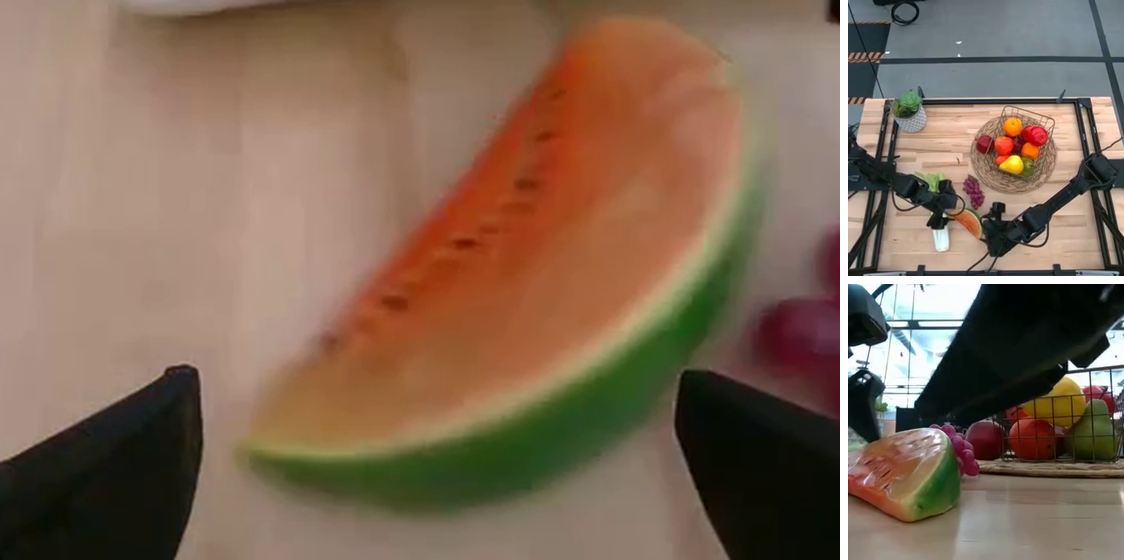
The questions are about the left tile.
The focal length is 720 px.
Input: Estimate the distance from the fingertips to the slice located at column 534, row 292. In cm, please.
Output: The slice located at column 534, row 292 is 3.5 cm away.
